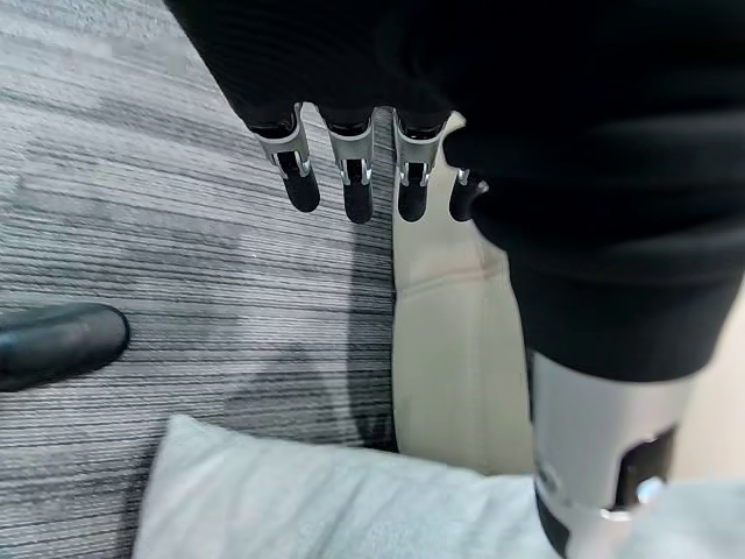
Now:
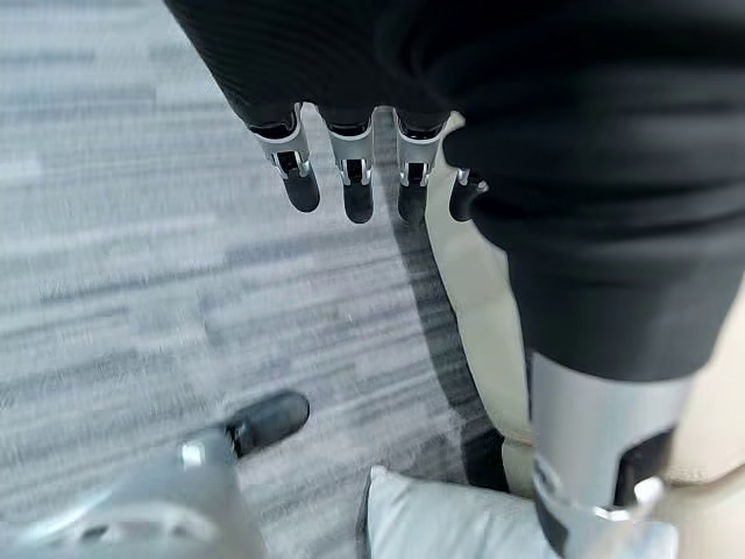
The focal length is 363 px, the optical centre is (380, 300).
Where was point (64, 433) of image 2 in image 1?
out of view
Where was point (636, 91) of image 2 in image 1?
on the gripper
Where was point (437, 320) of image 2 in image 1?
[371, 301]
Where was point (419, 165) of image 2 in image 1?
on the gripper
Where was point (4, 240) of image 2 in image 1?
out of view
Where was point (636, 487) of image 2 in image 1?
on the gripper
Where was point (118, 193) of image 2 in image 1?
out of view
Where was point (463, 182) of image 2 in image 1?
on the gripper
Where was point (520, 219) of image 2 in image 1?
on the gripper
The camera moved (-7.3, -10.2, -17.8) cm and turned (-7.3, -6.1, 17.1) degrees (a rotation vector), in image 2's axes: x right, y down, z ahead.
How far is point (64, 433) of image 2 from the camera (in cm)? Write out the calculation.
Same point in image 1: out of view, so can't triangulate
Depth ≈ 49.0 cm
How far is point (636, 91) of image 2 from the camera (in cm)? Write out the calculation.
Same point in image 1: it moves with the camera, so can't triangulate
Depth ≈ 4.2 cm
